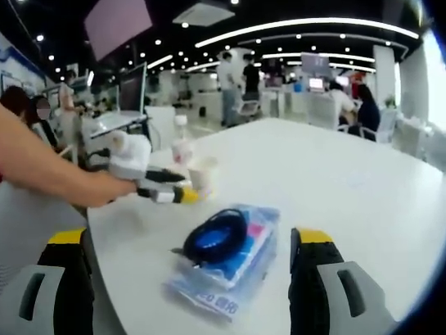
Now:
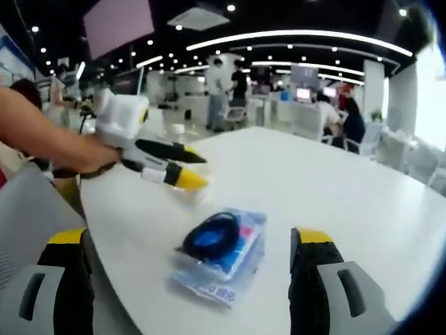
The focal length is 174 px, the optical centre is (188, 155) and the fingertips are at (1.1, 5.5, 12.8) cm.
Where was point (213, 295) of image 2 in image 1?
[211, 305]
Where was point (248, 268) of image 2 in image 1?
[256, 272]
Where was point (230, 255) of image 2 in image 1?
[235, 258]
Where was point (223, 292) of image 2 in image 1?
[224, 302]
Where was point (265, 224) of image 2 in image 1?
[278, 220]
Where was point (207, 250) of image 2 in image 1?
[208, 252]
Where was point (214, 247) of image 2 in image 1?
[217, 249]
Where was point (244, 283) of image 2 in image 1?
[250, 291]
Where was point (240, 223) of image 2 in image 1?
[248, 220]
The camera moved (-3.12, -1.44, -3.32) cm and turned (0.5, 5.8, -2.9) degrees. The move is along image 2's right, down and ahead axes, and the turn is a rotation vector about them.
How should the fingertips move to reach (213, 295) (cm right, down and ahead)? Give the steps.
In image 1: (211, 305)
Lens distortion: too large to triangulate
Depth ≈ 18.2 cm
Right of the camera ≈ 3.4 cm
Down from the camera ≈ 19.3 cm
From the fingertips = (right, down, depth) − fingertips = (3.4, 19.3, 18.2) − (1.1, 5.5, 12.8) = (2.3, 13.8, 5.4) cm
Between the fingers? no
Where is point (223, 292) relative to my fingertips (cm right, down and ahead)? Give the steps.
In image 1: (224, 302)
Lens distortion: too large to triangulate
Depth ≈ 18.5 cm
Right of the camera ≈ 5.0 cm
Down from the camera ≈ 19.2 cm
From the fingertips = (right, down, depth) − fingertips = (5.0, 19.2, 18.5) − (1.1, 5.5, 12.8) = (3.9, 13.7, 5.7) cm
Between the fingers? no
